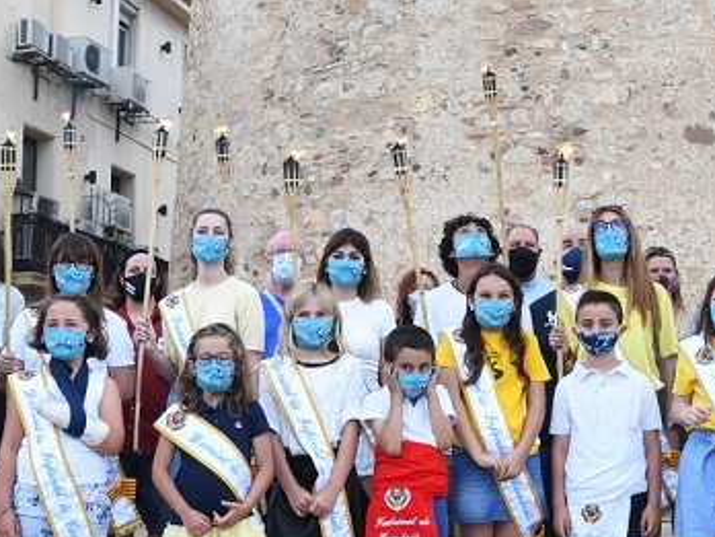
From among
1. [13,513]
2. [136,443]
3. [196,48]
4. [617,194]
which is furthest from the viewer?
[196,48]

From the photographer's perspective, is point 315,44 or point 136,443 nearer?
point 136,443

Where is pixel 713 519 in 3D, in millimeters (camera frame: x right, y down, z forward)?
(1431, 1006, 5244)

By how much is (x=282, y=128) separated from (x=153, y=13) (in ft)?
51.4

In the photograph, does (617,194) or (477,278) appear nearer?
(477,278)

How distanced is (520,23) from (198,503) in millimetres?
9769

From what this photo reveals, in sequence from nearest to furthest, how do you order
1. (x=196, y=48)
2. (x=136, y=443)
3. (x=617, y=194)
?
(x=136, y=443) < (x=617, y=194) < (x=196, y=48)

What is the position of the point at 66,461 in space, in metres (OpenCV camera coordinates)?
(-1.14, 0.76, 5.28)

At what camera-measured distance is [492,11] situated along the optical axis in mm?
14133

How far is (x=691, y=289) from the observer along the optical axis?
13613 mm

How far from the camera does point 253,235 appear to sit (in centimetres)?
1542

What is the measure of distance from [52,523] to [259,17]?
11322 mm

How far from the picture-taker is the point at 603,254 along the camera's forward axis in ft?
19.8

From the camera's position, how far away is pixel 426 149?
14.2 m

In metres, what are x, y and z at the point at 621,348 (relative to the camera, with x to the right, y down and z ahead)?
(1.21, 0.37, 6.02)

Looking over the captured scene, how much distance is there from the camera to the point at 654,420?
217 inches

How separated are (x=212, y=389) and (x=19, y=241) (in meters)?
18.9

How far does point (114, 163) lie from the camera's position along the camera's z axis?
27767 millimetres

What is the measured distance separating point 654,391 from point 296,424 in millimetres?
1556

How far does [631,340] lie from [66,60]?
817 inches

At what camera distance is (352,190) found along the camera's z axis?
1452 cm

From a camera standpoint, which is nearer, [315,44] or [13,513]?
[13,513]

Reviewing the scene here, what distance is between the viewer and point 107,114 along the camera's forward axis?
27528 millimetres
